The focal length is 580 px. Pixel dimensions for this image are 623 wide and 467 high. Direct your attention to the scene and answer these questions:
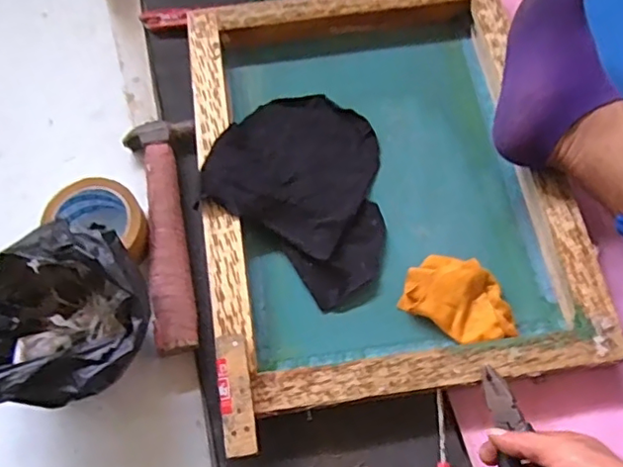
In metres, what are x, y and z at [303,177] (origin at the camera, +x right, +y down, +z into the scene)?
(-0.009, -0.060, 0.624)

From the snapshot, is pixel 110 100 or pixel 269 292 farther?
pixel 110 100

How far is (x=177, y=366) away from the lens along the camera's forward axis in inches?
22.25

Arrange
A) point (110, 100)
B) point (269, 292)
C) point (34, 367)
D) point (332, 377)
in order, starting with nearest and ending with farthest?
point (34, 367), point (332, 377), point (269, 292), point (110, 100)

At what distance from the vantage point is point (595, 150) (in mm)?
547

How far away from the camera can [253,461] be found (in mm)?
529

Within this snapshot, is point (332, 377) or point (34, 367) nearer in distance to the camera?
point (34, 367)

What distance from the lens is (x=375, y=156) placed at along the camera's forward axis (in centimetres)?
64.4

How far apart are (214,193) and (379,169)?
18.1 centimetres

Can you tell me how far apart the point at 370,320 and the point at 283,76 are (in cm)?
30.2

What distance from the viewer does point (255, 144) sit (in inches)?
24.91

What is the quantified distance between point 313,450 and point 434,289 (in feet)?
0.622

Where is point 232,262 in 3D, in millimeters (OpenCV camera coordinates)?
(-77, 29, 570)

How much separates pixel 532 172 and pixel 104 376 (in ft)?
1.484

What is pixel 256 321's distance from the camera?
0.578 metres

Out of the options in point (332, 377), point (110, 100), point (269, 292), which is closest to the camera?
point (332, 377)

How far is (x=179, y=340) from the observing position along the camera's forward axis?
1.795ft

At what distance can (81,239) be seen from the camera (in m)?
0.477

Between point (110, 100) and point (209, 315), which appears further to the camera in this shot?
point (110, 100)

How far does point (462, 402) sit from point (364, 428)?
0.313 feet

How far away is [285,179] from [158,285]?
0.170m

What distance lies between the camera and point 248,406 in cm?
50.4

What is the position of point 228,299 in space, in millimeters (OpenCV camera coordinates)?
(-79, 63, 556)
